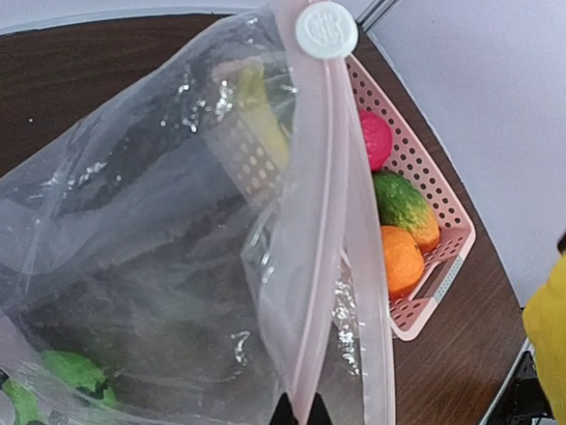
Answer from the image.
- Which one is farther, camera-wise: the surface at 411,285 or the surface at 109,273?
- That's the surface at 411,285.
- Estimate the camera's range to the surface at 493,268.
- I'd say 53.4 cm.
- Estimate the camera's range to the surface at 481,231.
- Estimated at 55.6 cm.
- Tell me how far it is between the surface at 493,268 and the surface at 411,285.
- Looks like 32.2 cm.
